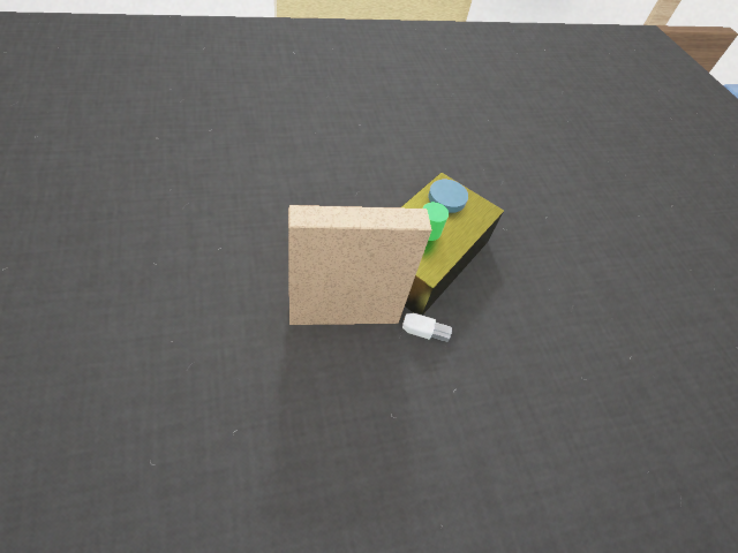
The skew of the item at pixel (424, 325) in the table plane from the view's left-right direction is 15 degrees.
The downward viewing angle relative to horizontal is 53 degrees.
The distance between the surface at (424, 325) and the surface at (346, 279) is 8.9 centimetres.
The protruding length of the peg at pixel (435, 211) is 2.4 centimetres.
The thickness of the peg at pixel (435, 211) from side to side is 2.2 centimetres.
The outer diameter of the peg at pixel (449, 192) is 3.6 centimetres.
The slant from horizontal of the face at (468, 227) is 0 degrees.
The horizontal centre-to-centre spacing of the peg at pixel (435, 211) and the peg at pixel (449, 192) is 4.7 centimetres.
